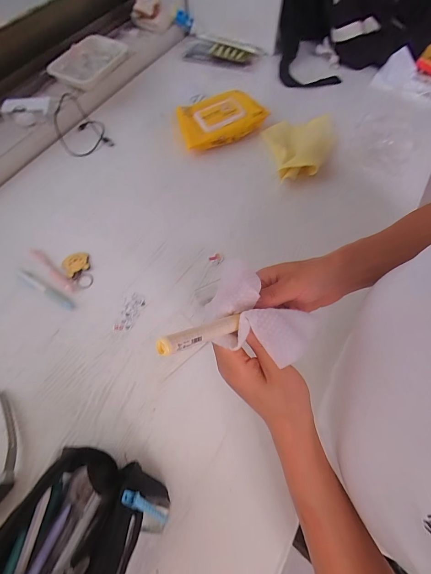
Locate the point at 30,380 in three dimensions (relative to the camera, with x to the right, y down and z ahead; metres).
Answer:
(-0.251, 0.127, 0.398)

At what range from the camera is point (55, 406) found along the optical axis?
1.255ft

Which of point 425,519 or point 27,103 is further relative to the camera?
point 27,103

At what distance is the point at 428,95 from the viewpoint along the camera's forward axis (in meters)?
0.656

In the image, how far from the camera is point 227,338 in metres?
0.218

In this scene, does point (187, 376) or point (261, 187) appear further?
point (261, 187)

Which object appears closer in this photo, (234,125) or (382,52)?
(234,125)

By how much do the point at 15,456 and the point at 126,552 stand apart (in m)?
0.180

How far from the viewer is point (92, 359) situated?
1.338 ft

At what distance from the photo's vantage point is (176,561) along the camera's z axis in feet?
1.021

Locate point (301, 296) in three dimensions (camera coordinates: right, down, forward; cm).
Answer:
(7.8, 0.9, 26.8)

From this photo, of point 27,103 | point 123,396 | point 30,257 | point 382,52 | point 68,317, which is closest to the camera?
point 123,396

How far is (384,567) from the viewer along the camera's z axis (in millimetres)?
229

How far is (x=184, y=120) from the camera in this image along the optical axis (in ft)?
1.853

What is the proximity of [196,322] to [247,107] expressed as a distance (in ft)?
1.507

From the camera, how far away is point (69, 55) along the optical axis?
62.5 centimetres

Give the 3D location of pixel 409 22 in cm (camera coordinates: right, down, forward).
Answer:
(46.0, -62.9, 69.7)

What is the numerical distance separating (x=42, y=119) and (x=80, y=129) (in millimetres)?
78

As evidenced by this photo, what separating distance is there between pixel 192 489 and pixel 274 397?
0.202 m

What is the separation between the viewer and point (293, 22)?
2.304 feet

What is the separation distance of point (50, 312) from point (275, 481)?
1.248 ft

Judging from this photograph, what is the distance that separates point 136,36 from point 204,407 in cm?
95.6

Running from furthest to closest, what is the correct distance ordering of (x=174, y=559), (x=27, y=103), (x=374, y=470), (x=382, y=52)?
(x=382, y=52) → (x=27, y=103) → (x=174, y=559) → (x=374, y=470)
